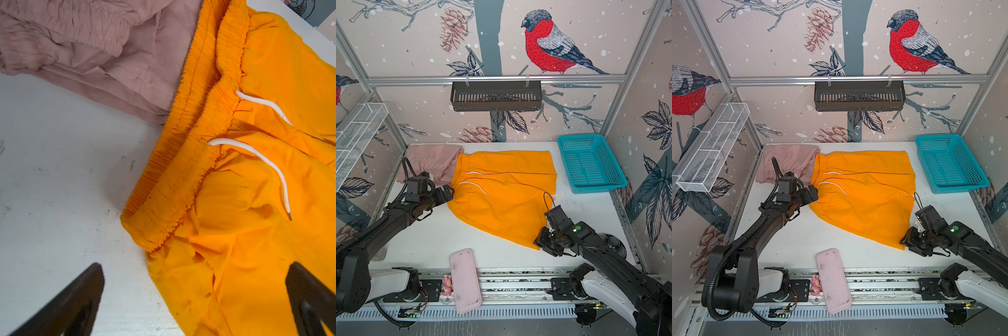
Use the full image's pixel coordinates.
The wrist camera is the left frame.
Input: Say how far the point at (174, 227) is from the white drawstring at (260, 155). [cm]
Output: 11.6
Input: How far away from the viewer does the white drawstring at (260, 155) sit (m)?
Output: 0.194
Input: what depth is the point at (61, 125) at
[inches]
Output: 7.1
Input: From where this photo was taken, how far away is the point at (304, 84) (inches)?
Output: 10.6
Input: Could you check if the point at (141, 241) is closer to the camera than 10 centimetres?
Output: no
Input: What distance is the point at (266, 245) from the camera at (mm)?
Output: 182
